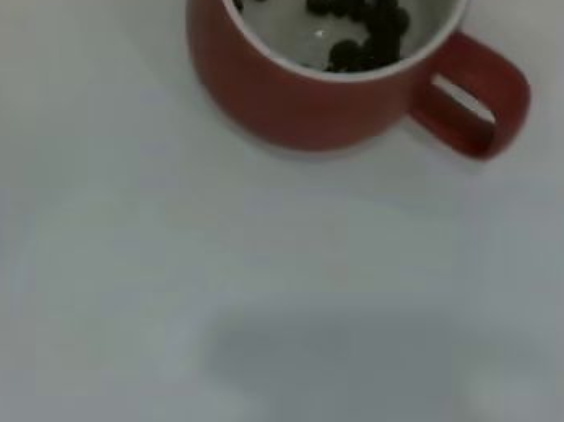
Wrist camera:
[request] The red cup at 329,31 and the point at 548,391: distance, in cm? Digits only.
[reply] 16.6
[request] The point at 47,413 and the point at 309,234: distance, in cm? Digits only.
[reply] 12.1
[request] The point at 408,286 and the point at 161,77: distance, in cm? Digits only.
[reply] 12.7
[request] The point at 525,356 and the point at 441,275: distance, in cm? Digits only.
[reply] 4.5
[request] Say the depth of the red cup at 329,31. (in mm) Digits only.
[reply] 400
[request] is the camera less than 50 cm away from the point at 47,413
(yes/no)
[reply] yes
